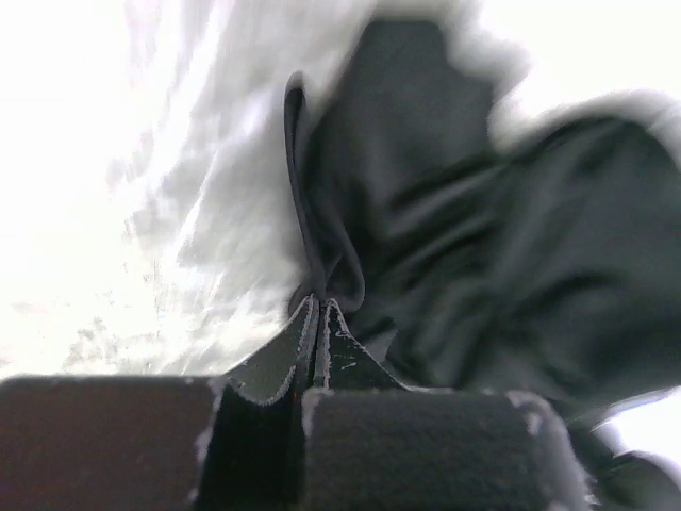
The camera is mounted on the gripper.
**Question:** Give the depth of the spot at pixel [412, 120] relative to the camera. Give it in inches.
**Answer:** 8.8 in

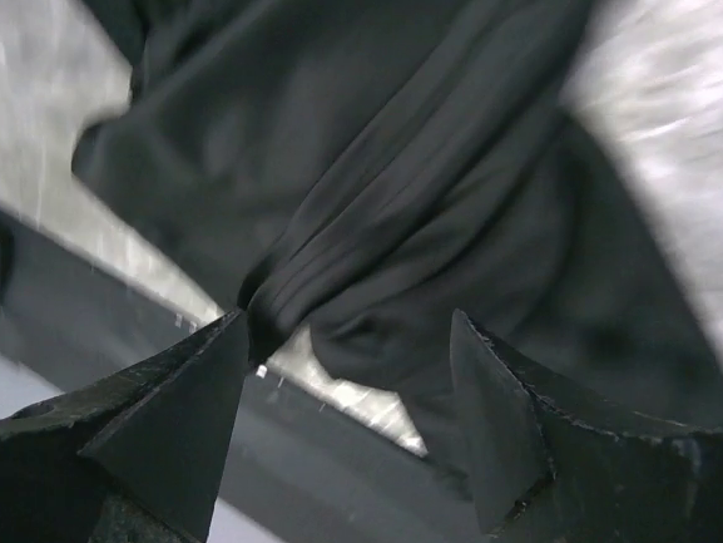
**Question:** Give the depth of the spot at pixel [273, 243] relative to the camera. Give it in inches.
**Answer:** 9.8 in

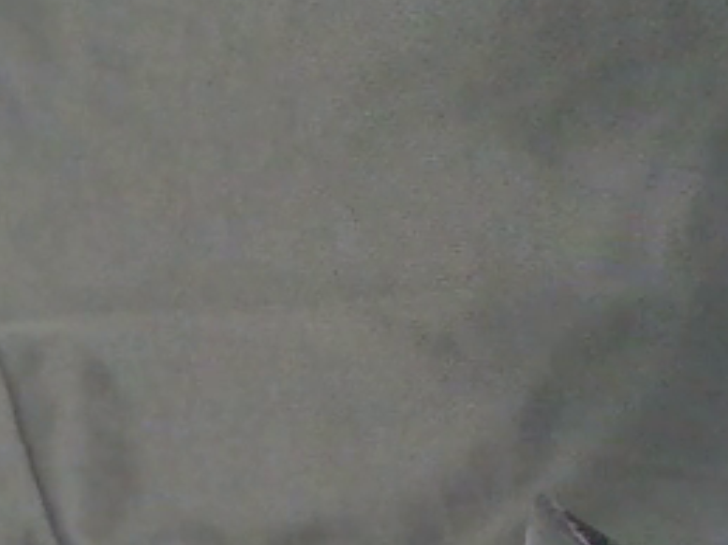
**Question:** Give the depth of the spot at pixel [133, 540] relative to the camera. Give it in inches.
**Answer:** 11.1 in

